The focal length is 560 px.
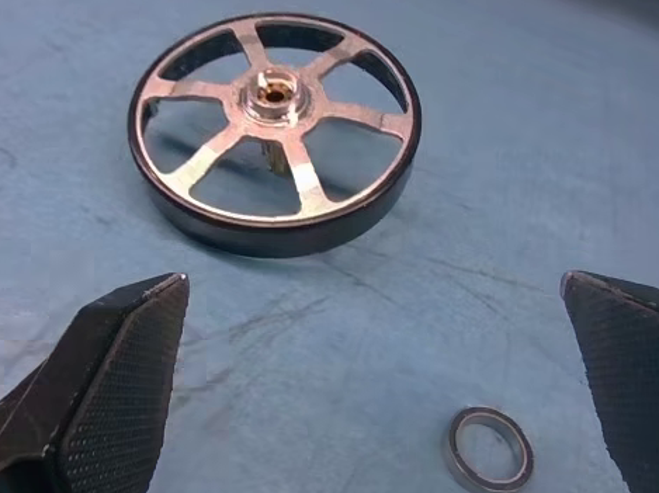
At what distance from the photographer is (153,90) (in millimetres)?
162

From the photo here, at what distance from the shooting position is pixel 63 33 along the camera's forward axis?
215mm

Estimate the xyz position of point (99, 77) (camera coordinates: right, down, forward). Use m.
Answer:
(-0.085, -0.062, 0.198)

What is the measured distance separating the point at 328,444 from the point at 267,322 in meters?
0.034

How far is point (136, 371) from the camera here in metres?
0.077

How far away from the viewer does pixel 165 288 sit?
93 mm

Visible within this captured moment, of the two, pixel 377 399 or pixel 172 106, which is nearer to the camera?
pixel 377 399

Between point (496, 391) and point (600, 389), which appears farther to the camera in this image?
point (496, 391)

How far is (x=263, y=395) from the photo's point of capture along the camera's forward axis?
0.418 ft

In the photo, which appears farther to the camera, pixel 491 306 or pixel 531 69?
pixel 531 69

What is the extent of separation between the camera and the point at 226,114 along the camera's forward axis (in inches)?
6.13

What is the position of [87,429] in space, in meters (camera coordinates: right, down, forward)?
(-0.028, 0.021, 0.062)

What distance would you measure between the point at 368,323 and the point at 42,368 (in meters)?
0.094

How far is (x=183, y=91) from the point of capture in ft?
0.529

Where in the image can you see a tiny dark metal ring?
[488,451]

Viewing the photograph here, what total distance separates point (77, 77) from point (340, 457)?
0.160m

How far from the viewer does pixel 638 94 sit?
11.16 inches

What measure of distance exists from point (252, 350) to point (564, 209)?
130 mm
